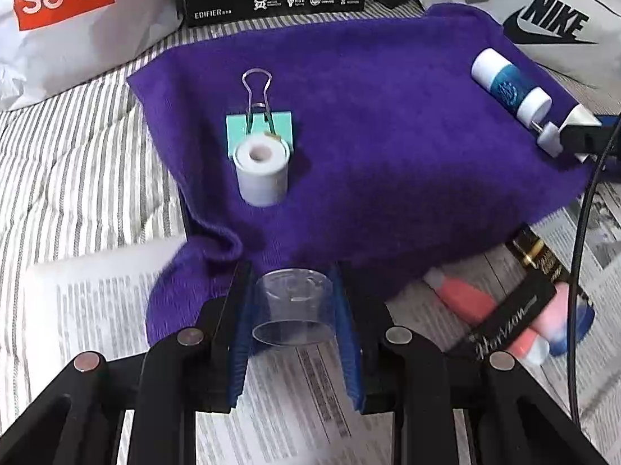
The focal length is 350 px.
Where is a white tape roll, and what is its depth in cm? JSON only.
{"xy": [261, 156], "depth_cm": 18.3}
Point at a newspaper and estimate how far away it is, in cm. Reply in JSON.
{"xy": [296, 455], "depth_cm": 11.8}
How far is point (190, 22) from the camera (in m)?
0.330
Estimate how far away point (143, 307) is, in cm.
15.8
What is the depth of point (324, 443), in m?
0.122
